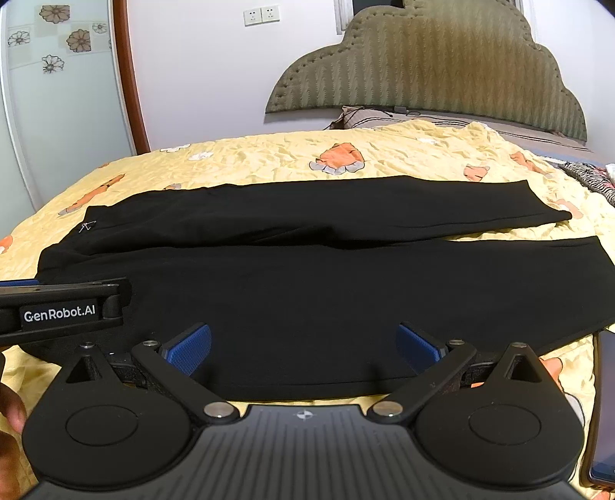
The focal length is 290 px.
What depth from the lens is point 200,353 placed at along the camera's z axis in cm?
11.3

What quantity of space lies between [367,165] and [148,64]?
146.0 cm

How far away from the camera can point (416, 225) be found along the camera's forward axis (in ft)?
0.997

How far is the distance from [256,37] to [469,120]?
1.151 m

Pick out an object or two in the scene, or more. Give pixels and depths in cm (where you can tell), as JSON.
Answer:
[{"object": "pillow", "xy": [384, 115], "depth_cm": 104.6}, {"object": "phone", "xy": [604, 415]}, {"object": "padded green headboard", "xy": [423, 69], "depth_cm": 111.1}]

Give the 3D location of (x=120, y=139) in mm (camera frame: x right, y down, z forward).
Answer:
(-985, -631, 1217)

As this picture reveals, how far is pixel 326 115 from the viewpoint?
1319mm

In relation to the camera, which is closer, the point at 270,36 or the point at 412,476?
the point at 412,476

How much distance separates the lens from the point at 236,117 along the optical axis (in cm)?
134.0

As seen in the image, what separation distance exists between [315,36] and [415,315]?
1.420 m

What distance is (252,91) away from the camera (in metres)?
1.258

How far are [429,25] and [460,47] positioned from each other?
19.7 centimetres

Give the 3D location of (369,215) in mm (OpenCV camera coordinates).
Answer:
(73, -46, 315)

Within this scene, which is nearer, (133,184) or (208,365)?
(208,365)

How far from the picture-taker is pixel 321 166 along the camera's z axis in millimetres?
486

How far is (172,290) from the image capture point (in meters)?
0.251

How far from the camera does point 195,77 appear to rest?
1204 mm

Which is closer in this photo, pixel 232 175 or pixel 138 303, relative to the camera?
pixel 138 303
